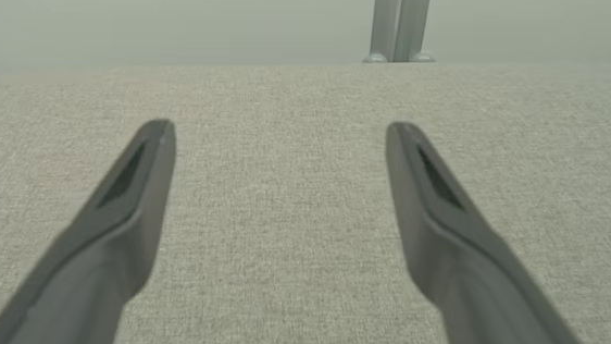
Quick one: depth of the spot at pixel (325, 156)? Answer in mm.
Roughly 328 millimeters from the viewpoint.
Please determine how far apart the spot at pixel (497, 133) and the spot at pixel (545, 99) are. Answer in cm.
Looks like 7.4 centimeters.
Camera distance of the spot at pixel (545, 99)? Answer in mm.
Roughly 402 millimeters from the viewpoint.
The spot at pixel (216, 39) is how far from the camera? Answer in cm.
Roughly 73.8 centimeters.
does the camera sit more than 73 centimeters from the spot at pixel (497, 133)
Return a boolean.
False
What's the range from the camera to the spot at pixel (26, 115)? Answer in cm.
The camera is 36.8 centimeters from the spot at pixel (26, 115).
